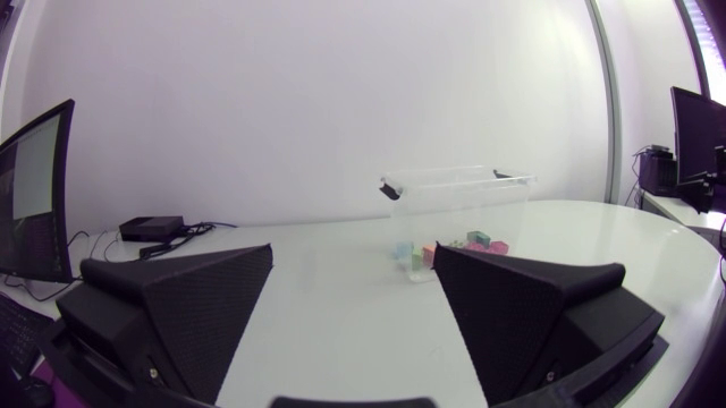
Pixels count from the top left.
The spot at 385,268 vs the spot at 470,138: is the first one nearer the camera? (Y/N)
Y

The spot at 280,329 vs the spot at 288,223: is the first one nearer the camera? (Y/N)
Y

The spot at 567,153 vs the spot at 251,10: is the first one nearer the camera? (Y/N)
N

